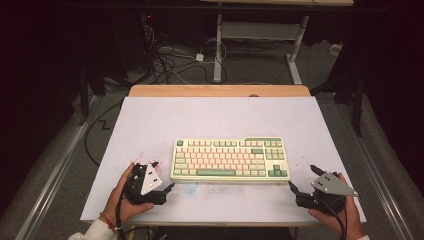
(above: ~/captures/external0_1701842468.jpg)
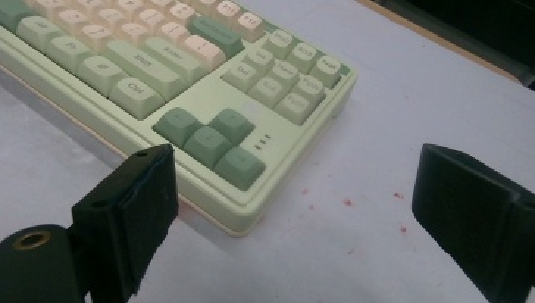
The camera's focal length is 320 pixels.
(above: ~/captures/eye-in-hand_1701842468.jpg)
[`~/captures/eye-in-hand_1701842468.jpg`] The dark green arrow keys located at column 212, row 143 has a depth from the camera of 15.4 centimeters.
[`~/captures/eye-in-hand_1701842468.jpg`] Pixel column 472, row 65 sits 39.1 centimeters from the camera.
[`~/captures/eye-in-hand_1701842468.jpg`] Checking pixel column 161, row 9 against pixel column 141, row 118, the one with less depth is pixel column 141, row 118.
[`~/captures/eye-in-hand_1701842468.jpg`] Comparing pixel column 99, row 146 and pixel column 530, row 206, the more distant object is pixel column 99, row 146.
